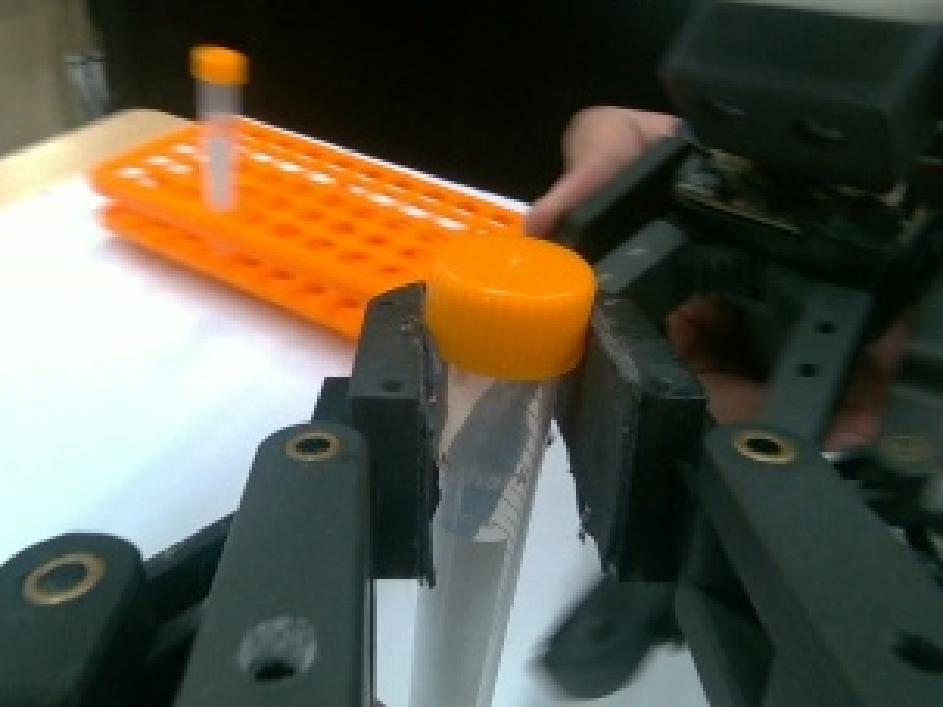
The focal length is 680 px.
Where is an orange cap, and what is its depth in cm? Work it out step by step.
Position in the image: (511, 284)
Edges: (428, 290), (587, 322)
Size in the image = sqrt((587 - 428)^2 + (322 - 290)^2) = 162 px
Actual size ≈ 2.2 cm
Distance from the camera = focal length * actual size / size in the image = 680 * 2.2 / 162 = 9.2 cm
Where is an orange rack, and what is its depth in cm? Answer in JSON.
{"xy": [337, 225], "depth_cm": 37.4}
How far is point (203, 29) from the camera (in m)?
1.291
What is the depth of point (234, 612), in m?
0.051
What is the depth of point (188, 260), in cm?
38.3
